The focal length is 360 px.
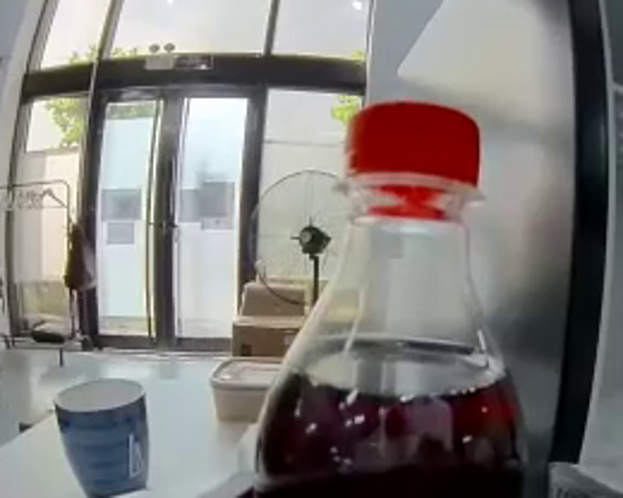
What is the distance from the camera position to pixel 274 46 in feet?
10.73

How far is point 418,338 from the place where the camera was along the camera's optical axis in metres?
0.08

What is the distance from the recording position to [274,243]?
10.126 ft

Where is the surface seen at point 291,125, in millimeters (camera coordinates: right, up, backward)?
(-204, 1110, -3284)

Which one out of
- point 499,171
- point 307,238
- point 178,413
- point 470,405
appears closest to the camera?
point 470,405

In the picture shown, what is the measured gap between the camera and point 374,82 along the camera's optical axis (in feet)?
9.73

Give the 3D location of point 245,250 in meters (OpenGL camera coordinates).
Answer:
(-0.586, -0.007, -3.296)

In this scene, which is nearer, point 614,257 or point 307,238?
point 614,257

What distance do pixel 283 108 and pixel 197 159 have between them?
0.89m

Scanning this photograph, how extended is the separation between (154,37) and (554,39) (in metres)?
4.06

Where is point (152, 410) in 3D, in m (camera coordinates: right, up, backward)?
(-0.227, -0.213, -0.468)

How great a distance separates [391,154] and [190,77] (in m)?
3.77

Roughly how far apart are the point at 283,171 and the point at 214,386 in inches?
117.00

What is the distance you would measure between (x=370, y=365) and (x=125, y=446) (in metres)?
0.27

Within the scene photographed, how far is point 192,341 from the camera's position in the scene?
333.2cm

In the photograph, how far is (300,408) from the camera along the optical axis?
0.262ft

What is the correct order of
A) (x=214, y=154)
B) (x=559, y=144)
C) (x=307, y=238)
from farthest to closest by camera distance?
(x=214, y=154) > (x=307, y=238) > (x=559, y=144)

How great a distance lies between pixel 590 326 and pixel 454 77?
245 millimetres

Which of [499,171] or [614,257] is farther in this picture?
[614,257]

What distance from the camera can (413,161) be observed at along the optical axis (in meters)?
0.08

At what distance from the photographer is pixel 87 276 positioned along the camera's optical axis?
329.3cm

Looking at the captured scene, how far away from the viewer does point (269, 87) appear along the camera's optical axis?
10.732 ft

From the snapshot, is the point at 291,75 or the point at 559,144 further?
the point at 291,75
